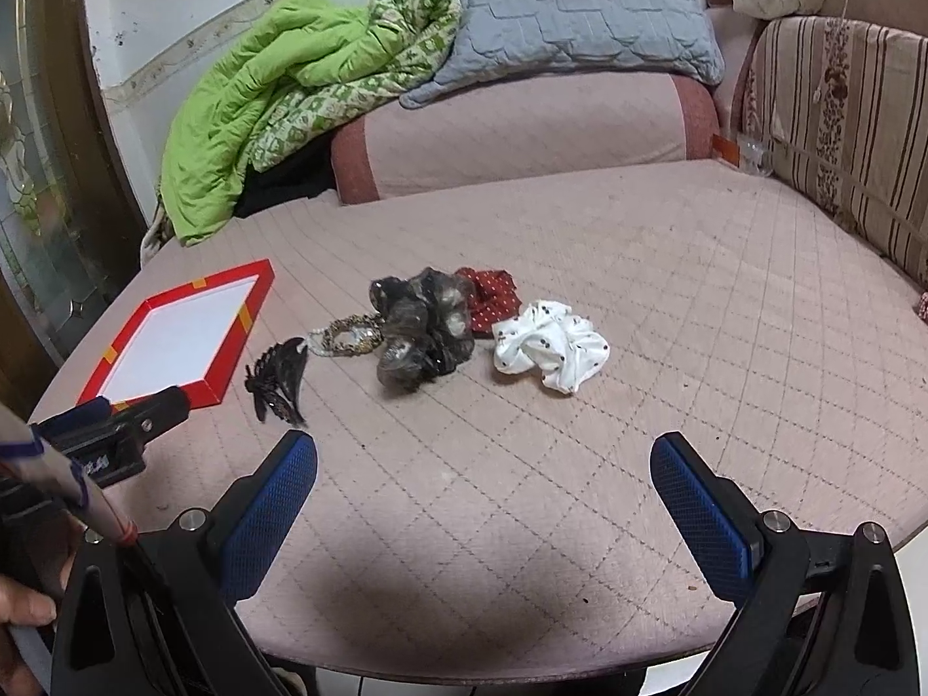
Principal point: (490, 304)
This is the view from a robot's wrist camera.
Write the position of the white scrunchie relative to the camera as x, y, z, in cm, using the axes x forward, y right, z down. (27.6, 4.3, 1.3)
